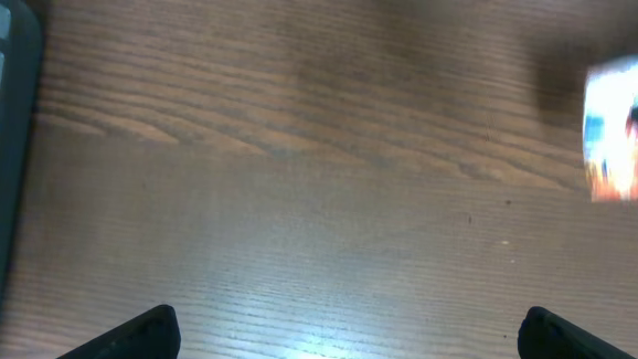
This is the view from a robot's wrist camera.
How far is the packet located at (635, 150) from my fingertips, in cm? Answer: About 24.7 centimetres
